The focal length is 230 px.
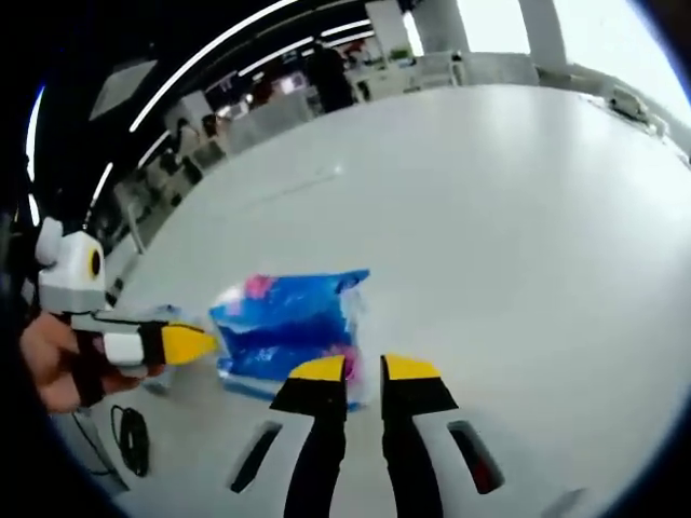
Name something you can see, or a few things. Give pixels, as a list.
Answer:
- black cable (133,438)

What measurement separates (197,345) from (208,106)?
13.057 feet

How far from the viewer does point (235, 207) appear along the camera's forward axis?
0.39 metres

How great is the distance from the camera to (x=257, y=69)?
7.194 feet

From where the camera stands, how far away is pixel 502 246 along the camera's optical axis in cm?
15.7

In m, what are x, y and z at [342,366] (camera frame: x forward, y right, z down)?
(0.093, -0.006, 0.050)

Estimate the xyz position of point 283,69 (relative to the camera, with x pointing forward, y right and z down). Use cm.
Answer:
(227.3, -99.8, -253.2)

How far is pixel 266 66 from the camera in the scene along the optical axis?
7.187 feet

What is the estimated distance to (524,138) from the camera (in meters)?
0.26

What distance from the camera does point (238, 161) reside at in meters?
0.74

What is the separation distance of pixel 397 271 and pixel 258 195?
1.052 feet

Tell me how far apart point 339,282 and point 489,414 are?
139 millimetres

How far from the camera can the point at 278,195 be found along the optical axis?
0.35m

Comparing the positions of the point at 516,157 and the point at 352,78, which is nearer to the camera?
the point at 516,157

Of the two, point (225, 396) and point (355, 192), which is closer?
point (225, 396)

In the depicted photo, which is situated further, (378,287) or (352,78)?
(352,78)

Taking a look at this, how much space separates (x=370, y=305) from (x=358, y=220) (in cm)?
10.2

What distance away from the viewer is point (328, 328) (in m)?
0.14
